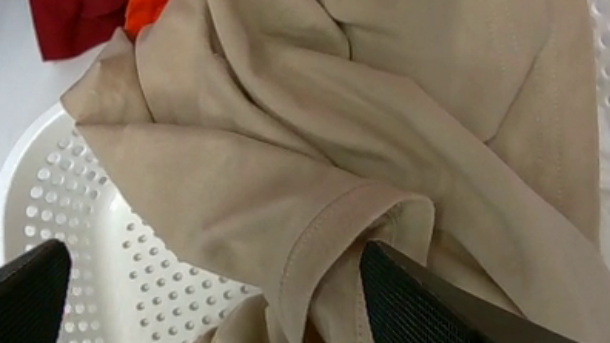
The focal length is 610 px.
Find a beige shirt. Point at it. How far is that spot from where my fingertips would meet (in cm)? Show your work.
Where the fingertips would meet: at (216, 249), depth ≈ 14.9 cm
Beige shirt: at (362, 68), depth ≈ 23.2 cm
Ahead = object depth - fingertip depth = 23.2 - 14.9 = 8.3 cm
Right of the fingertips ≈ 5.6 cm
Down from the fingertips ≈ -6.0 cm
Total distance = √(ahead² + right² + down²) = √(8.3² + 5.6² + (-6.0)²) = 11.7 cm
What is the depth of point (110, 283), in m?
0.397
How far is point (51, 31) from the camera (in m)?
0.442
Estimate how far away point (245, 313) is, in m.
0.304
